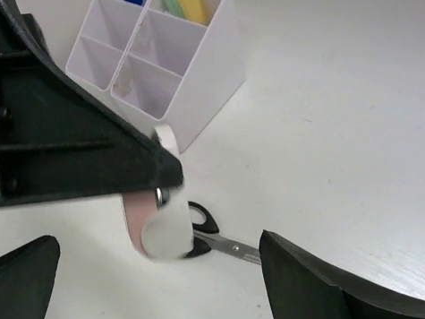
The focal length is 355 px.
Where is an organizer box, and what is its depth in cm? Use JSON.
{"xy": [187, 104], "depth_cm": 39.3}
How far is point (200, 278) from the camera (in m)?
0.362
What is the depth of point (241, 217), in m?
0.377
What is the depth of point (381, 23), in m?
0.431
